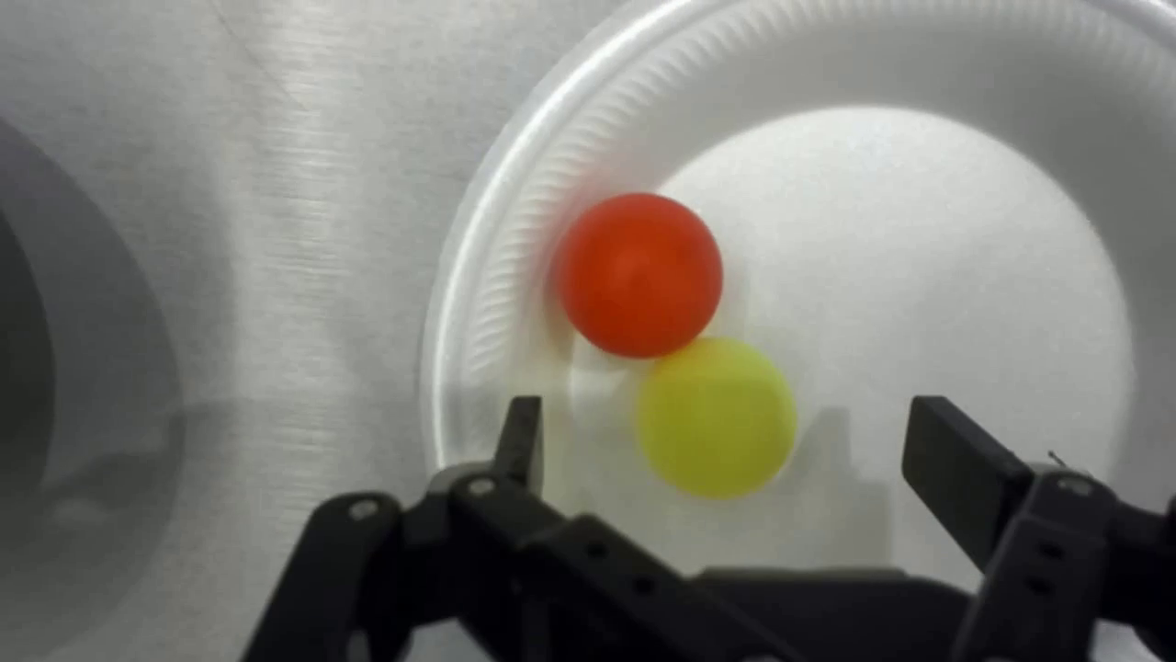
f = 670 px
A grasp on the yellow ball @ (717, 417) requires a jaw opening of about 41 mm.
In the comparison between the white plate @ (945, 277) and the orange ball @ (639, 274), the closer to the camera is the orange ball.
